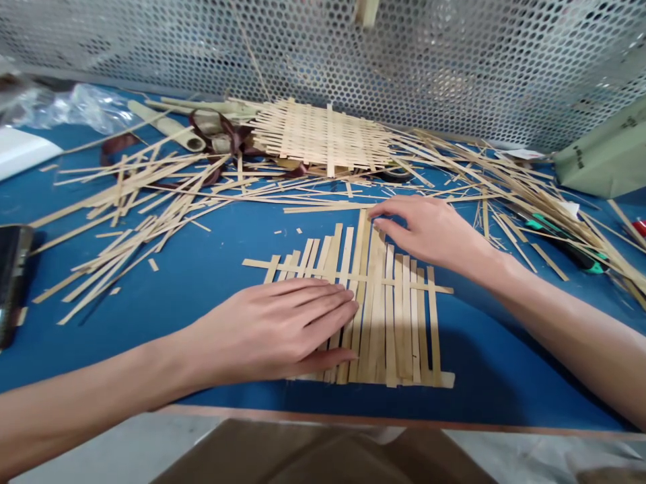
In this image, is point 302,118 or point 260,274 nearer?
point 260,274

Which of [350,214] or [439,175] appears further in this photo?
[439,175]

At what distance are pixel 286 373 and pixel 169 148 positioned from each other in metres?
0.44

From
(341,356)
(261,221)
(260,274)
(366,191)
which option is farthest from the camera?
(366,191)

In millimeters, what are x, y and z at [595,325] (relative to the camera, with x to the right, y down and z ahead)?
(229, 93, 154)

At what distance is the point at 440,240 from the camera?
0.638 ft

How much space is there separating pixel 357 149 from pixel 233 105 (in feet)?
0.81

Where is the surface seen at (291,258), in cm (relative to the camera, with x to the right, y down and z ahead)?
(-3.8, 2.7, 27.2)

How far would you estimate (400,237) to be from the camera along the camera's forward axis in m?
0.23

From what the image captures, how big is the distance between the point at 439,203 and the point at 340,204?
14.5 cm

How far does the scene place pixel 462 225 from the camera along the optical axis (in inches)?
7.85

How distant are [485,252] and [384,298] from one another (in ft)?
0.41

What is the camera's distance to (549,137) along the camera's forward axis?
382 mm

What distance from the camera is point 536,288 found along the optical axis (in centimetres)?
16.8

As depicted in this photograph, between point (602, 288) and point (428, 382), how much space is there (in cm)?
31.2

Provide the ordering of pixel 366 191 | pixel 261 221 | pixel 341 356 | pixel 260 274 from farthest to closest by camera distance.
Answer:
pixel 366 191, pixel 261 221, pixel 260 274, pixel 341 356

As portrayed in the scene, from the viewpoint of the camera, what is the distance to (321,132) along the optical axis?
343mm

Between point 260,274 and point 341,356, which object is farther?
point 260,274

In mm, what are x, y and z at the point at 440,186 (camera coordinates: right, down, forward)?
(207, -129, 352)

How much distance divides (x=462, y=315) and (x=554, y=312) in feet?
0.29

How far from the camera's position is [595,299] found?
0.25 m

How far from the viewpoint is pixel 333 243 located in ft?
0.92

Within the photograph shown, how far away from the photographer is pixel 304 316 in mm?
167
